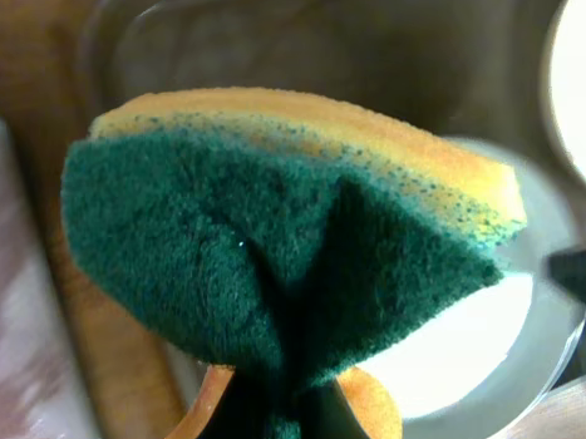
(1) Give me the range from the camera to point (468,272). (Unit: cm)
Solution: Maybe 6.4 cm.
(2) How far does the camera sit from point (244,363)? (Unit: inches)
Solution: Close to 2.9 in.
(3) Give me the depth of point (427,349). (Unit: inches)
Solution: The depth is 10.1 in.
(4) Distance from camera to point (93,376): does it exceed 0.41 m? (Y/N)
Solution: N.
